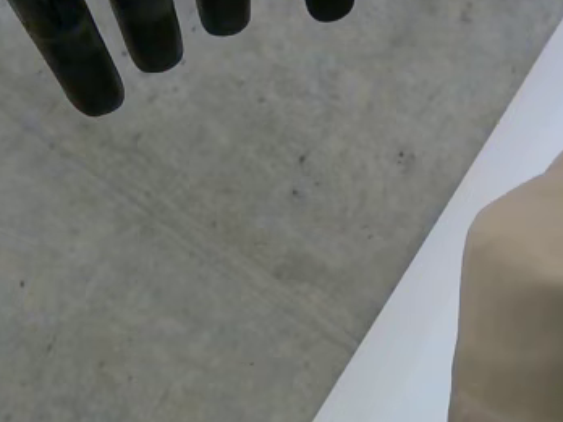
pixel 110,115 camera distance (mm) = 679
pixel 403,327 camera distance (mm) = 583
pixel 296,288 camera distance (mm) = 682
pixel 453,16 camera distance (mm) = 779
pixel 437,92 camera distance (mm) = 756
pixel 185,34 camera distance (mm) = 707
